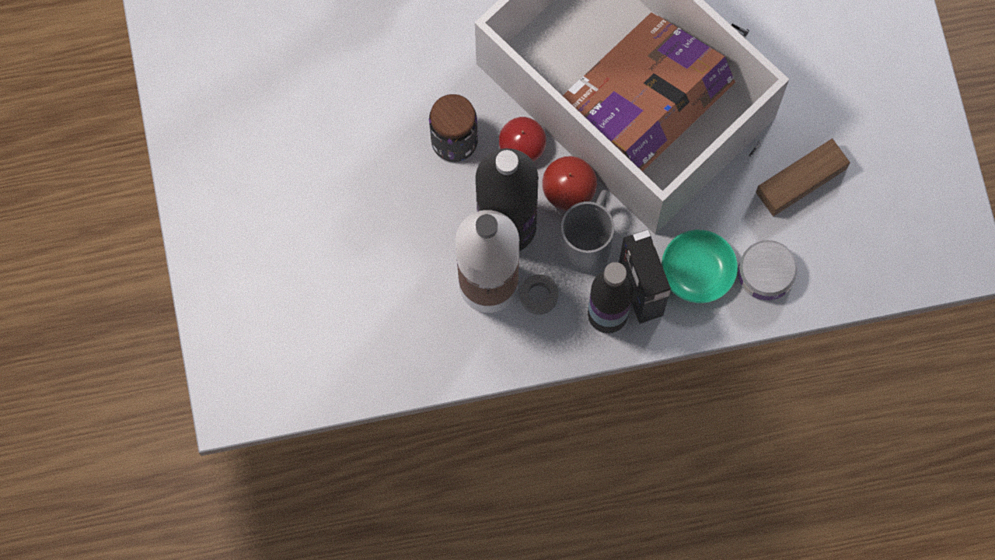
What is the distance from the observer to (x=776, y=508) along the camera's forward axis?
3.818 m

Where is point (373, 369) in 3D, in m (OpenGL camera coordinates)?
(-0.182, -0.131, -3.193)

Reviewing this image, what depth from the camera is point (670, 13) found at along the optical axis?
327.3cm

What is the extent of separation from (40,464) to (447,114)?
3.767 ft

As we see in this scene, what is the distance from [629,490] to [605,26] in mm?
910

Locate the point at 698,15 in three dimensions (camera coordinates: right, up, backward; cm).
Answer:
(29.4, 38.6, -318.9)

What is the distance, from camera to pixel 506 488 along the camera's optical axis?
12.561 feet

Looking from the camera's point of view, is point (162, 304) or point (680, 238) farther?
point (162, 304)

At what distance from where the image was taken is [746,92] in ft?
10.733

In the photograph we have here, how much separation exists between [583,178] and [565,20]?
284mm

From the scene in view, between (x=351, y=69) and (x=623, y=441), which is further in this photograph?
(x=623, y=441)

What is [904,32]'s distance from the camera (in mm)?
3325

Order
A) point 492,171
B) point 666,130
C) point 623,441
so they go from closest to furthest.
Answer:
point 492,171 → point 666,130 → point 623,441

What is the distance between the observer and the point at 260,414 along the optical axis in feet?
10.420

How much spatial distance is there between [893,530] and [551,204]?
98.9cm

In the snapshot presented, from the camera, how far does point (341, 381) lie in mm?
3188

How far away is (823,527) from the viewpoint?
380.8 centimetres
